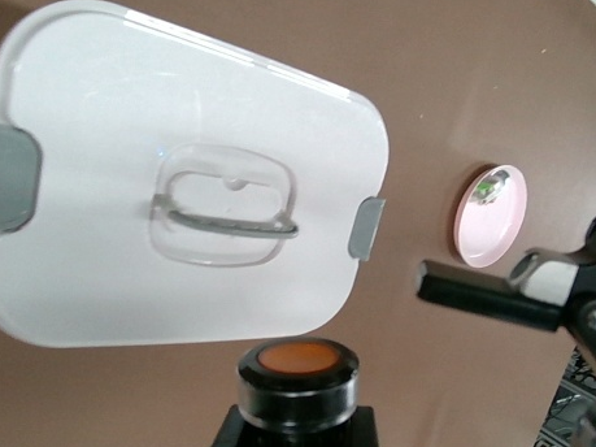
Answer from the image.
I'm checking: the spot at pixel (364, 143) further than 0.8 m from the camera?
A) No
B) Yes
A)
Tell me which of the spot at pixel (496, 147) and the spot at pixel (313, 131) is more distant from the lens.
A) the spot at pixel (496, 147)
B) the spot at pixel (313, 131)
A)
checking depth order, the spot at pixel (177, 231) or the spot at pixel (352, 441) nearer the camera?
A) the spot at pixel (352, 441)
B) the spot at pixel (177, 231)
A)
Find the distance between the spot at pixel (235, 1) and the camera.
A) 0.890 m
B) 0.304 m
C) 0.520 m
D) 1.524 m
C)
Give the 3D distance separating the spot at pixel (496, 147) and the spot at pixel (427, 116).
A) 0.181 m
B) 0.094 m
A)
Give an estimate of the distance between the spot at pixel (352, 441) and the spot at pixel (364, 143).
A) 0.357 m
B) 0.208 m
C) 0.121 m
A)
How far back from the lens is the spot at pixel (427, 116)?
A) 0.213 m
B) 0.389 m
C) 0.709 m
C)
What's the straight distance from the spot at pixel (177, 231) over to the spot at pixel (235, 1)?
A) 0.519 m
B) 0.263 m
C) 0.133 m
B)
